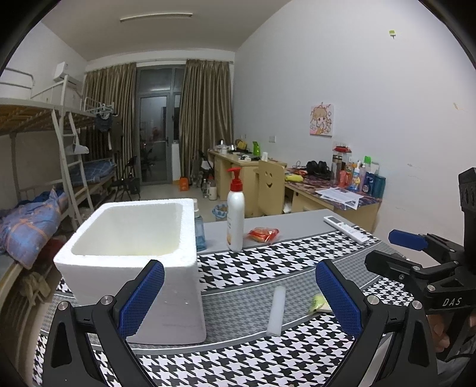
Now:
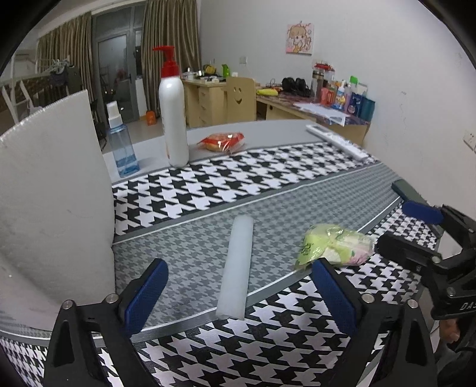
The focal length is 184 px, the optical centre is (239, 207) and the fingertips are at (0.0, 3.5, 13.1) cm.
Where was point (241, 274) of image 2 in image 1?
[279, 315]
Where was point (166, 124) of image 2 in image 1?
[233, 224]
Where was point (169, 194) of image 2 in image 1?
[232, 269]
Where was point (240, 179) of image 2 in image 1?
[277, 264]
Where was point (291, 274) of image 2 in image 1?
[305, 316]
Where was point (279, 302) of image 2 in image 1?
[298, 329]
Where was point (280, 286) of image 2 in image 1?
[299, 322]
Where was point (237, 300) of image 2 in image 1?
[277, 327]
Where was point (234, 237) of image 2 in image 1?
[276, 297]
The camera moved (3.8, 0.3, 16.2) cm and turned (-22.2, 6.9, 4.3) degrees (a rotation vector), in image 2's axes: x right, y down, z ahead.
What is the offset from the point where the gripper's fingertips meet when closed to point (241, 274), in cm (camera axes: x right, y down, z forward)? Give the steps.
Match in image 1: (279, 315)
Lens distortion: too large to triangulate
Depth by eye ≈ 15.2 cm
Right of the camera ≈ 0.1 cm
Down from the camera ≈ 5.8 cm
Offset = (right, down, depth) - fingertips = (0.1, 5.8, 15.2) - (0.0, 3.5, 13.1) = (0.1, 2.3, 2.1) cm
Would closing now pinch that exact spot? no
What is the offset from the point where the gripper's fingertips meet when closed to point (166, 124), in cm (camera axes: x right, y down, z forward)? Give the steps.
Match in image 1: (233, 224)
Lens distortion: too large to triangulate
Depth by eye ≈ 23.4 cm
Right of the camera ≈ -10.7 cm
Down from the camera ≈ -12.1 cm
Offset = (right, down, depth) - fingertips = (-10.7, -12.1, 23.4) - (0.0, 3.5, 13.1) = (-10.7, -15.6, 10.3) cm
Would closing now pinch that exact spot? no
